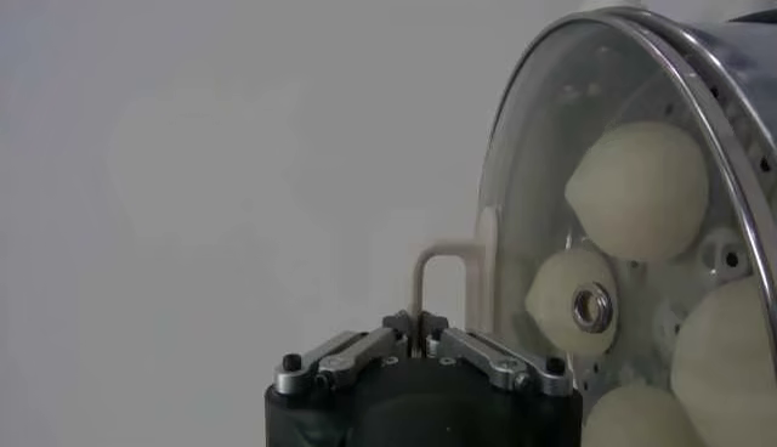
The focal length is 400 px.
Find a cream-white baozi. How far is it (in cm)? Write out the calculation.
Position in the image: (576, 267)
Edges: (571, 249), (571, 352)
Size in pixels = 352 - 249 = 103 px
Actual size ≈ 7.3 cm
Distance from the camera = focal length · actual size / size in pixels = 400 · 7.3 / 103 = 28.3 cm
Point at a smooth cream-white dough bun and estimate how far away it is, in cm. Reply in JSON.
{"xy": [635, 193], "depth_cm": 22.6}
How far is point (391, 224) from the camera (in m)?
0.50
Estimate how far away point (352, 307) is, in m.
0.49
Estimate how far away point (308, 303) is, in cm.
49.6
